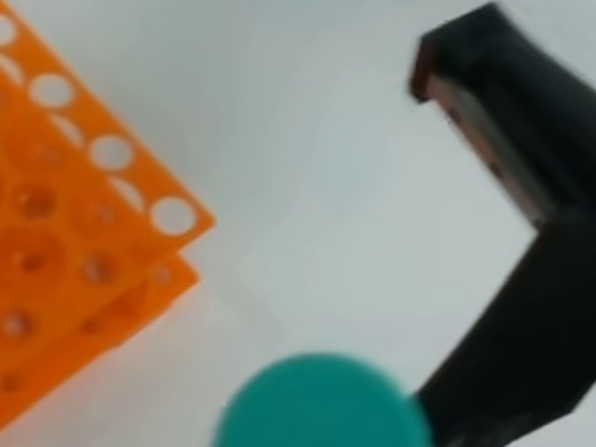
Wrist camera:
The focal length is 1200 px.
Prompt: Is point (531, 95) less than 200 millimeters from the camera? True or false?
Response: false

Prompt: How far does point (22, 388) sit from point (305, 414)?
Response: It comes to 35.0 centimeters.

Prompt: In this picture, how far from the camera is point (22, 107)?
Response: Estimated at 46.4 centimeters.

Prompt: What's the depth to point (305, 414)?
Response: That's 12.7 centimeters.

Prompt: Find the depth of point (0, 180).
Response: About 44.1 centimeters.

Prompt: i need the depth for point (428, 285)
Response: About 47.5 centimeters from the camera.

